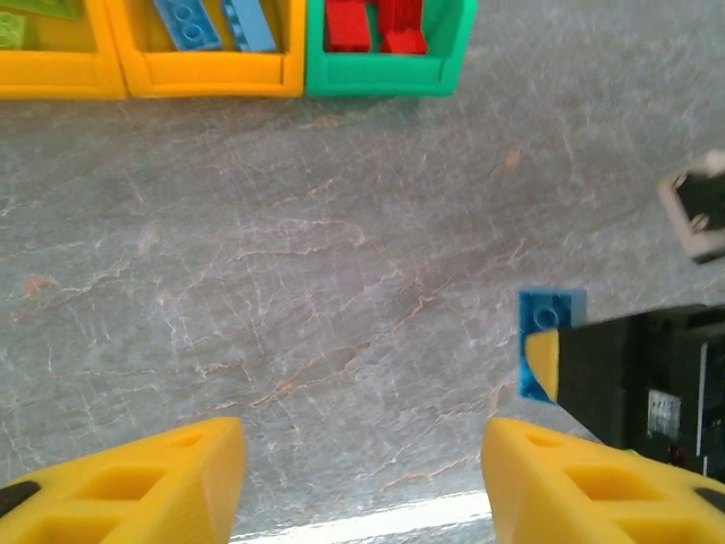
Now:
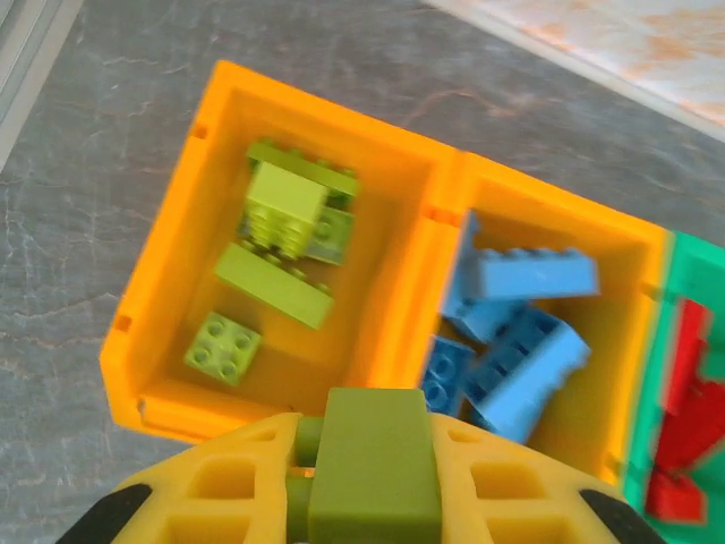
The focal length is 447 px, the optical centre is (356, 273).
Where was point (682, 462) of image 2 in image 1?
[396, 15]
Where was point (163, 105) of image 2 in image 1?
out of view
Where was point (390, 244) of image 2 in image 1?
out of view
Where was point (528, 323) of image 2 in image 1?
out of view
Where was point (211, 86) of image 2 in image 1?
out of view
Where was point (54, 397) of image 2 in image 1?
out of view
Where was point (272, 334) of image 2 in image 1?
[46, 33]
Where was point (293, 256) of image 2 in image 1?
out of view
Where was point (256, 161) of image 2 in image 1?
out of view
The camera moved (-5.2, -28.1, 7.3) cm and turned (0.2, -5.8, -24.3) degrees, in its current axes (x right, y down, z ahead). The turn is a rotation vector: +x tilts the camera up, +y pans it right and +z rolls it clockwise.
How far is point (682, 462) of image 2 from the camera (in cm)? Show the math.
Same point in image 1: (396, 15)
Lens distortion: small
With the camera's turn undone = (396, 15) rotated by (-0.2, 5.8, 24.3) degrees = (546, 60)
Shift in y = 60 - 462 = -402 px
Pixels from centre = 60 - 273 = -213 px
Depth = (focal length × move down - pixels from centre × move ahead) / shift = (447 × (-28.1) - (-213) × 7.3) / (-402) = (-12560.7 - (-1554.9)) / (-402) = -11005.8 / (-402) = 27.4 cm
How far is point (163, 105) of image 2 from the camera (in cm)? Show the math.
Same point in image 1: out of view, so can't triangulate
Estimated depth ≈ 27.0 cm
